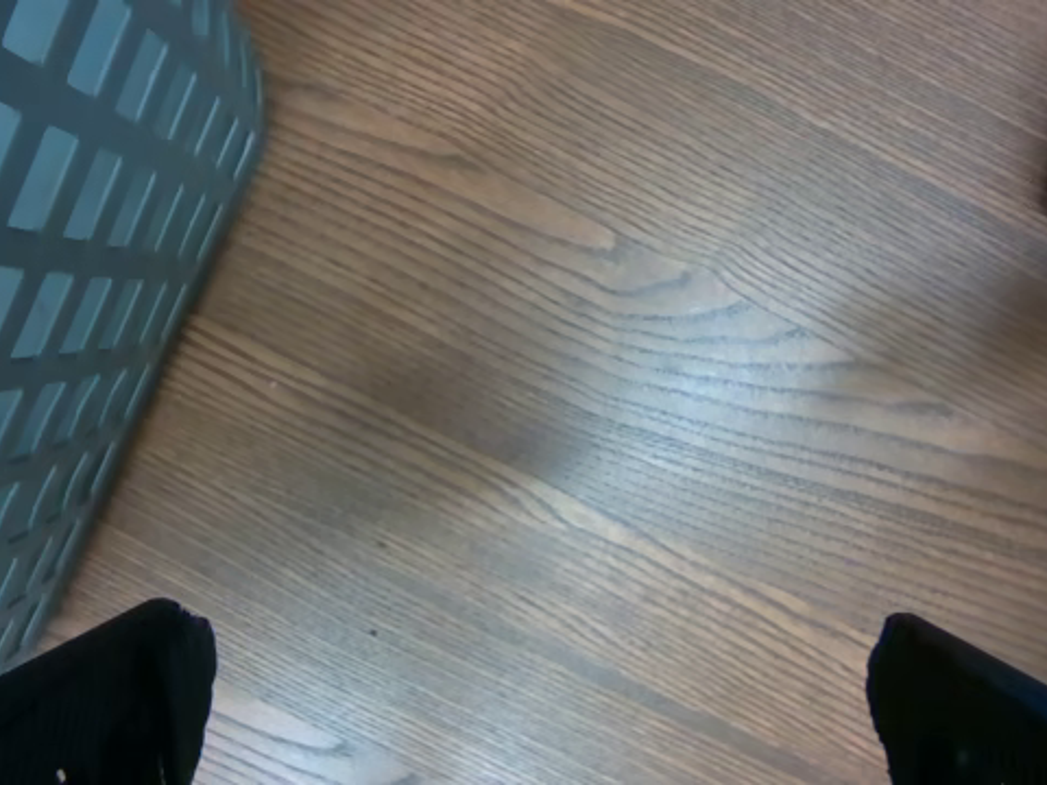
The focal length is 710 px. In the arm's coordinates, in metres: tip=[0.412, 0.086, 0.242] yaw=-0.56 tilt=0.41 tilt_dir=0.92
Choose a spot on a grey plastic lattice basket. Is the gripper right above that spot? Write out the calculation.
Grey plastic lattice basket: pixel (46, 121)
Going straight down, the gripper lands at: (511, 438)
Offset right in the picture ≈ -0.112 m
Offset up in the picture ≈ 0.094 m
Picture right, in the arm's axes = (cos(yaw), sin(yaw)) = (cos(-0.56), sin(-0.56)) = (0.847, -0.531)
Picture up, in the arm's axes = (-sin(yaw), cos(yaw)) = (0.531, 0.847)
Move = offset right · picture right + offset up · picture up = -0.112 · (0.847, -0.531) + 0.094 · (0.531, 0.847) = (-0.045, 0.139) m
Target = tip + move = (0.412, 0.086) + (-0.045, 0.139) = (0.367, 0.225) m
Distance to move = √((-0.045)² + 0.139²) = 0.146 m
Lined up (within 0.02 m)? 0.146 ≥ 0.02, so no
